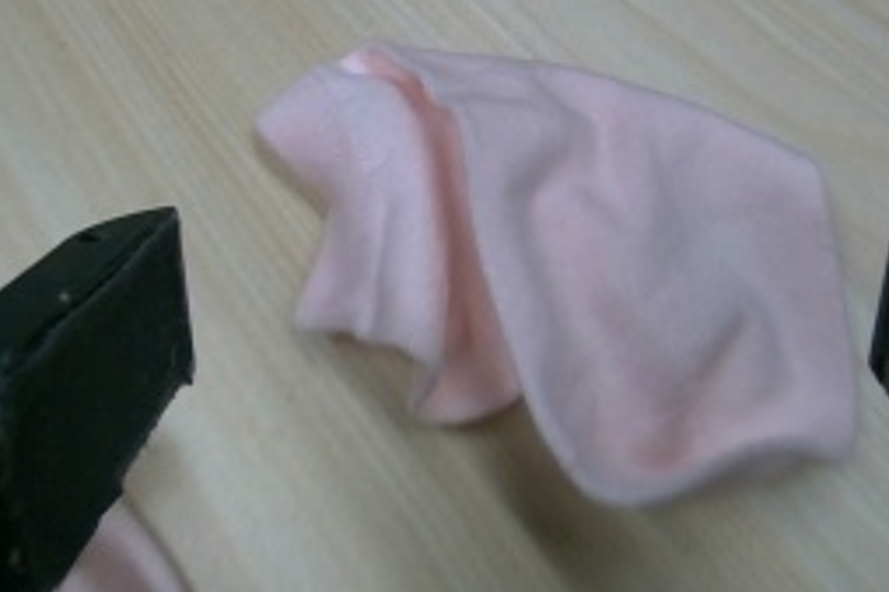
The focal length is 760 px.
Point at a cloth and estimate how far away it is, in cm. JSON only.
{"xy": [579, 236], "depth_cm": 14.2}
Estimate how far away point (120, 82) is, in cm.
19.1
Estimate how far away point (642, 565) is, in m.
0.139
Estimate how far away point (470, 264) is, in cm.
14.5
